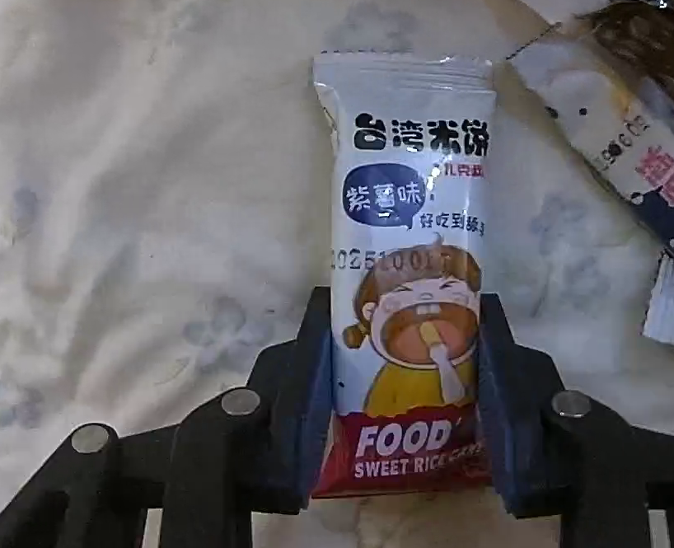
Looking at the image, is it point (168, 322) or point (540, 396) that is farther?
point (168, 322)

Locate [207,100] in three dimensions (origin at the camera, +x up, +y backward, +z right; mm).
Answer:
(43, -121, -34)

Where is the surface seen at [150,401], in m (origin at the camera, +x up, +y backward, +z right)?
(-0.036, -0.128, -0.050)

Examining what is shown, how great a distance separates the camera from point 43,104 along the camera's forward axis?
126 millimetres

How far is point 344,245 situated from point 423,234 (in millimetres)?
17

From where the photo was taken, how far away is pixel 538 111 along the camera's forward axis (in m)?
0.114

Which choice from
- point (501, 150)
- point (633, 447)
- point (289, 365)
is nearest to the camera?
point (633, 447)

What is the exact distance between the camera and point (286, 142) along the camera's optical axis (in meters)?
0.120

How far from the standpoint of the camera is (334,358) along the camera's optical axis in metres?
0.105

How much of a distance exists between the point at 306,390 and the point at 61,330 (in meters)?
0.084

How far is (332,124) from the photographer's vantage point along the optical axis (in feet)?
0.358

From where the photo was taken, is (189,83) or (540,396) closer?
(540,396)

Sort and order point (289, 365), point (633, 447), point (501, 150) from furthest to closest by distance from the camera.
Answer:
point (501, 150)
point (289, 365)
point (633, 447)

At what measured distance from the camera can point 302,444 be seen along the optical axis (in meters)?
0.081

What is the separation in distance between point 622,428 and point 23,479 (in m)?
0.167

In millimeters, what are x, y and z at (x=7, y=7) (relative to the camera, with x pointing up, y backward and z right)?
(79, -124, -113)

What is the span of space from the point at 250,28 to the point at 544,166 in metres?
0.084

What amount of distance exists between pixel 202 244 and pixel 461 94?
72 mm

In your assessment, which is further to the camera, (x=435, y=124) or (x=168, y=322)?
(x=168, y=322)

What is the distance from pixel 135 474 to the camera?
0.075 metres

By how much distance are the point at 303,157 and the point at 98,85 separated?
6.4 cm

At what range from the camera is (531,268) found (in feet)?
0.385

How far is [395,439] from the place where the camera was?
10.4 cm
